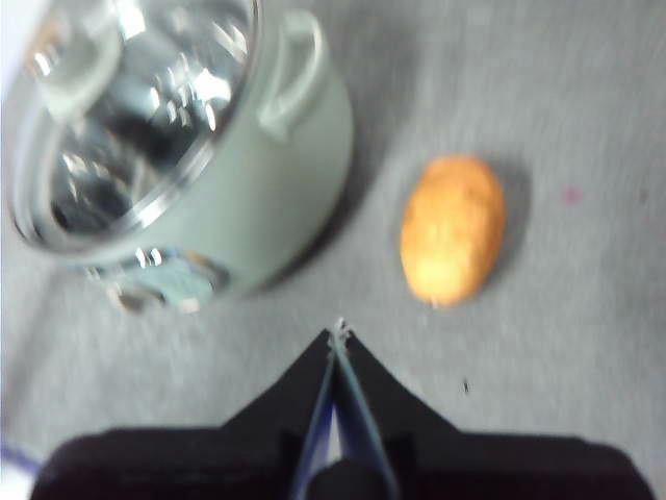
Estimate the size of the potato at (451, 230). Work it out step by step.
Real size: about 9.4 cm
Opposite edges: (437, 307), (467, 154)
Size in the image = sqrt((467 - 437)^2 + (307 - 154)^2) = 156 px
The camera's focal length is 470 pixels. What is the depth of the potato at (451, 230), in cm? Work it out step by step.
Distance = focal length * real size / size in the image = 470 * 9.4 / 156 = 28.3 cm
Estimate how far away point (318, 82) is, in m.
0.264
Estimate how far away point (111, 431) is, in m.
0.057
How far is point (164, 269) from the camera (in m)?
0.295
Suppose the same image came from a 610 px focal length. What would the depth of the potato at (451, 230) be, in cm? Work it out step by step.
Distance = focal length * real size / size in the image = 610 * 9.4 / 156 = 36.8 cm
